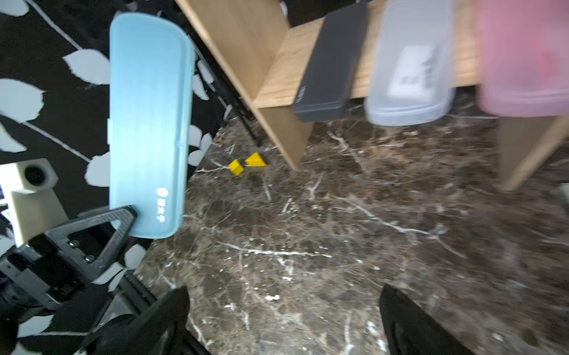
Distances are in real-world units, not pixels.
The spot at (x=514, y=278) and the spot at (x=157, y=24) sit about 51 centimeters from each other.
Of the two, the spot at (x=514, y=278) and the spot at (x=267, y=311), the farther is the spot at (x=267, y=311).
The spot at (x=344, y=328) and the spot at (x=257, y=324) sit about 16 centimeters from each other.
